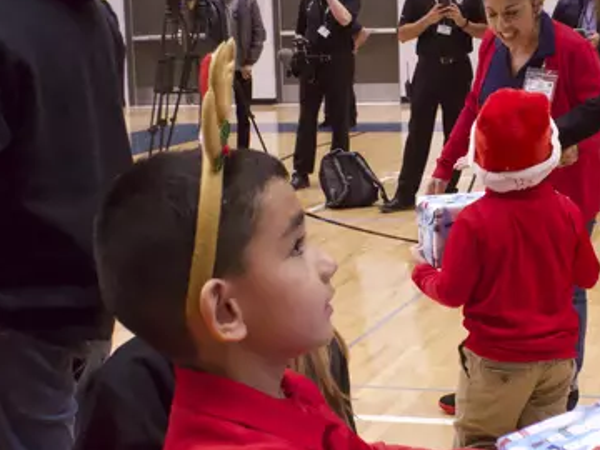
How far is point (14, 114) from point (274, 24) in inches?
629

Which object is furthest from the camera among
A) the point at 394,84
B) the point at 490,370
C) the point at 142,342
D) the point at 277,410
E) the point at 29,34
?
the point at 394,84

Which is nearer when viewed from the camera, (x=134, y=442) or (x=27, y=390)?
(x=134, y=442)

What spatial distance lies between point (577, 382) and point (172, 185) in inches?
152

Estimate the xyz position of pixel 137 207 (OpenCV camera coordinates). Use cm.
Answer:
(-20, -2, 162)

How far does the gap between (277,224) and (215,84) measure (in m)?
0.19

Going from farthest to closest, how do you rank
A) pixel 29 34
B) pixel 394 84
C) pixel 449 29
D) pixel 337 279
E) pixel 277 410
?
1. pixel 394 84
2. pixel 449 29
3. pixel 337 279
4. pixel 29 34
5. pixel 277 410

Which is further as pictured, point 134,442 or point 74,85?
point 74,85

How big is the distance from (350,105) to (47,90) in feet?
29.0

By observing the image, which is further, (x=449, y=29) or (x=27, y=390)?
(x=449, y=29)

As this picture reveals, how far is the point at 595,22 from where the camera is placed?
8827mm

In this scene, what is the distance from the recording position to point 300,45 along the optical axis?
1101 cm

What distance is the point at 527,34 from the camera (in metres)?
5.00

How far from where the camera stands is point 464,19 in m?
9.18

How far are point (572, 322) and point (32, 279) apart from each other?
153 centimetres

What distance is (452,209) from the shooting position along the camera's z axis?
3797mm

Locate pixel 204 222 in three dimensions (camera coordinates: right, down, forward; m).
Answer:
(-0.11, 0.00, 1.56)

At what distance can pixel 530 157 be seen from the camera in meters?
3.45

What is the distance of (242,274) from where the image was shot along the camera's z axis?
1583 mm

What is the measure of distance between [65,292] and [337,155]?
7293 mm

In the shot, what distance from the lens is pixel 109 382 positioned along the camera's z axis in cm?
200

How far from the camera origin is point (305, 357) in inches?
80.1

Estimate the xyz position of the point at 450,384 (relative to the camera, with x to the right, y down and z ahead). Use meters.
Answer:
(0.66, 0.70, 5.59)
